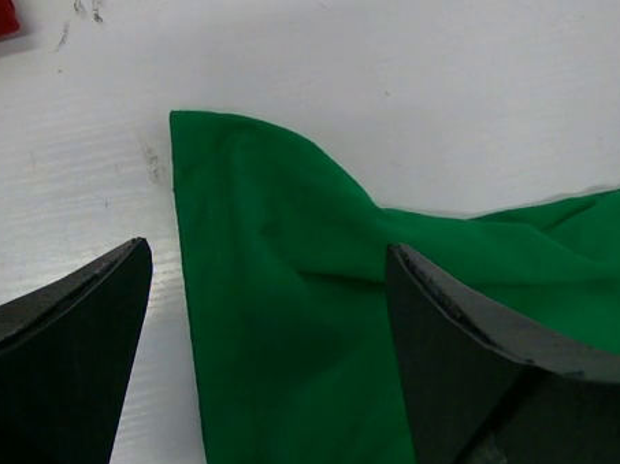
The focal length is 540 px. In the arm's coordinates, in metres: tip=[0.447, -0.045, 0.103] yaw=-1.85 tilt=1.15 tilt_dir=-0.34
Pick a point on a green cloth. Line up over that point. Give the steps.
Green cloth: pixel (619, 268)
Spot straight below the gripper: (247, 281)
Offset right in the image ≈ 0.177 m
Offset up in the image ≈ 0.009 m
Image right, in the arm's axes = (cos(yaw), sin(yaw)) = (cos(-1.85), sin(-1.85)) = (-0.276, -0.961)
Image up, in the arm's axes = (-sin(yaw), cos(yaw)) = (0.961, -0.276)
Move = offset right · image right + offset up · image up = 0.177 · (-0.276, -0.961) + 0.009 · (0.961, -0.276) = (-0.040, -0.173) m
Goal = tip + move = (0.447, -0.045) + (-0.040, -0.173) = (0.407, -0.218) m
Length of the move = √((-0.040)² + (-0.173)²) = 0.178 m
Already lined up (within 0.02 m)? 0.178 ≥ 0.02, so no
